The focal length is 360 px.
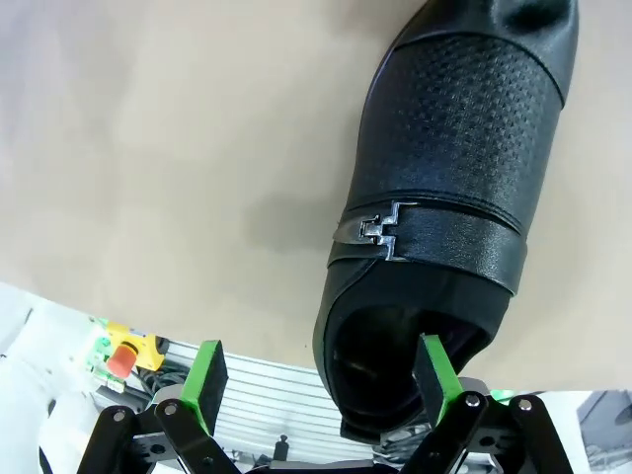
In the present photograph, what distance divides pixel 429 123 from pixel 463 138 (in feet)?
0.051

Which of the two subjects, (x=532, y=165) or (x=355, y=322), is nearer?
(x=532, y=165)

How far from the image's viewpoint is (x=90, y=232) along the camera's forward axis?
25.0cm

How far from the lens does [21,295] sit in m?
0.498

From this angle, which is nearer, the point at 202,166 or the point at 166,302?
the point at 202,166

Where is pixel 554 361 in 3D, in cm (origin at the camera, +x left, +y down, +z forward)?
(-22.4, 11.0, 26.9)

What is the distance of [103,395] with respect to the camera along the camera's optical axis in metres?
0.614

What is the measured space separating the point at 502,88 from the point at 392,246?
0.264 feet

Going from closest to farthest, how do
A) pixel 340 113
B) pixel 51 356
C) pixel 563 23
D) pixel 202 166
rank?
1. pixel 563 23
2. pixel 340 113
3. pixel 202 166
4. pixel 51 356

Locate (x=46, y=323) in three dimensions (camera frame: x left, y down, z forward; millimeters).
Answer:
(417, 123, 437)

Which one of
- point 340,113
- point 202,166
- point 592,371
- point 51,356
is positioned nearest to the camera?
point 340,113

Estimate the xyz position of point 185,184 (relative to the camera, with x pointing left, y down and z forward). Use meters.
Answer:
(0.083, -0.038, 0.218)

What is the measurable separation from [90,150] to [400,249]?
0.216m

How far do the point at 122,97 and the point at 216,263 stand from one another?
0.430 ft

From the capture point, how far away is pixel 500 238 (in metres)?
0.125

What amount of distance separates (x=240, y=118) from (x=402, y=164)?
0.330 ft

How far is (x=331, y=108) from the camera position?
0.603ft

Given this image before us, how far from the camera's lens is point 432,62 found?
0.133m

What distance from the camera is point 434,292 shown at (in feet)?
0.411

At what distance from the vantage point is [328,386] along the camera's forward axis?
0.178 metres

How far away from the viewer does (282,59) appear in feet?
0.565

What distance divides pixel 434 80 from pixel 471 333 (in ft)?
0.354

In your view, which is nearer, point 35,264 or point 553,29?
point 553,29
